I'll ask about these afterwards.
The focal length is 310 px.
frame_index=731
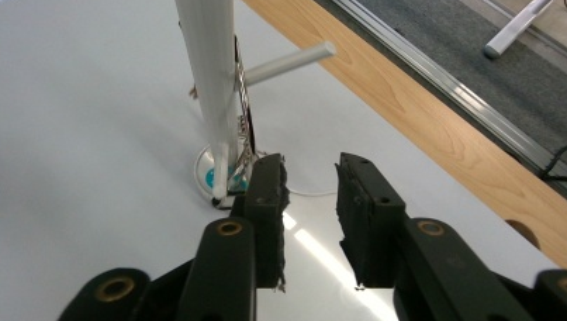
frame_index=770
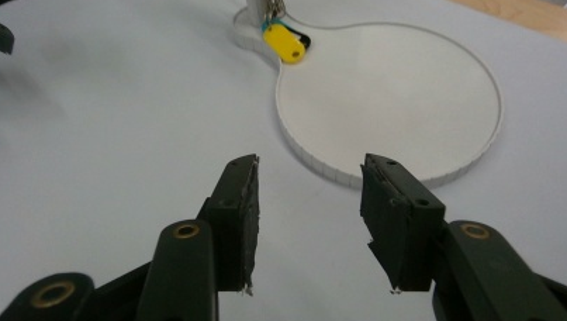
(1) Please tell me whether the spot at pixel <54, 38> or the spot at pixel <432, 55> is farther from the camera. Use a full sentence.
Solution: Comparing the spot at pixel <432, 55> and the spot at pixel <54, 38>, the more distant object is the spot at pixel <54, 38>.
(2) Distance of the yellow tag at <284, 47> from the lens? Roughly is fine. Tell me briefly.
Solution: The yellow tag at <284, 47> sits 0.27 metres from the camera.
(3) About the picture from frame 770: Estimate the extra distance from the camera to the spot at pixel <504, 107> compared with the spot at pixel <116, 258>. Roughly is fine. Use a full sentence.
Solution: The depth of the spot at pixel <504, 107> minus the depth of the spot at pixel <116, 258> comes out to 0.03 metres.
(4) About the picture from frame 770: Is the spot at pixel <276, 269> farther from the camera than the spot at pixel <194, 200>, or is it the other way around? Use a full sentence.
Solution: Of the spot at pixel <276, 269> and the spot at pixel <194, 200>, the more distant from the viewpoint is the spot at pixel <194, 200>.
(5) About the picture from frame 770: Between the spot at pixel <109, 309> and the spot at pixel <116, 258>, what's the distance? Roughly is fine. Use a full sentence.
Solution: In the real scene, the spot at pixel <109, 309> and the spot at pixel <116, 258> are separated by 0.16 metres, point to point.
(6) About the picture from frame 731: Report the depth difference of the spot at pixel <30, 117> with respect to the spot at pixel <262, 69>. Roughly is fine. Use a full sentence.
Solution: The additional distance from the camera to the spot at pixel <30, 117>, beyond the spot at pixel <262, 69>, is 0.13 metres.
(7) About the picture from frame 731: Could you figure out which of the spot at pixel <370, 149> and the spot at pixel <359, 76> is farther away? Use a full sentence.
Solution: Of the spot at pixel <370, 149> and the spot at pixel <359, 76>, the camera is farther from the spot at pixel <359, 76>.
